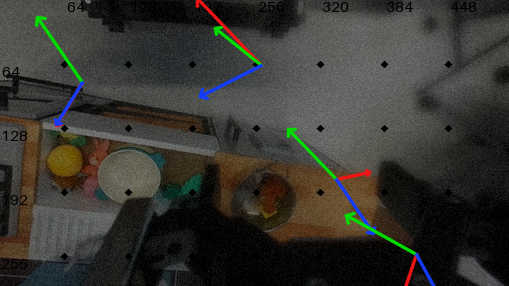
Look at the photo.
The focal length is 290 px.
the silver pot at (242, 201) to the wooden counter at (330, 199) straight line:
20.2 centimeters
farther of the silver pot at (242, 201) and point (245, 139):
point (245, 139)
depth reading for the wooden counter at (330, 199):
66.7 centimeters
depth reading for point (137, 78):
107.5 centimeters
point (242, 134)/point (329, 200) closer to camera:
point (329, 200)
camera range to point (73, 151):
60.5 centimeters
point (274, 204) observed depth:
61.6 centimeters
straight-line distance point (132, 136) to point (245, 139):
32.3 centimeters
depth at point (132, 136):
58.3 centimeters
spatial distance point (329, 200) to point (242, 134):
35.3 centimeters
